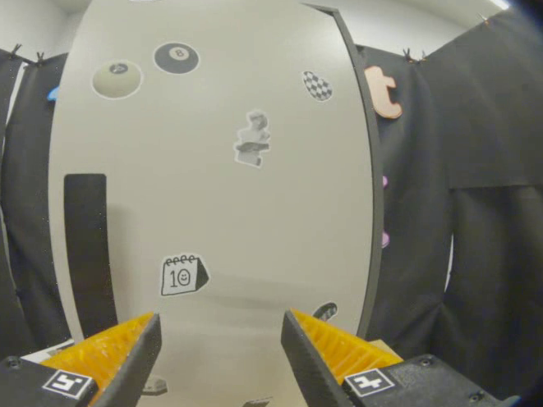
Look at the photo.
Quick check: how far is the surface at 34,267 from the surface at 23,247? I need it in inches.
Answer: ~4.1 inches.
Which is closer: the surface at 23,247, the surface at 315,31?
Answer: The surface at 315,31.
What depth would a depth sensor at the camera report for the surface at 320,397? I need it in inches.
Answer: ~3.1 inches.
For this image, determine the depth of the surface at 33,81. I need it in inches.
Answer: ~28.6 inches.
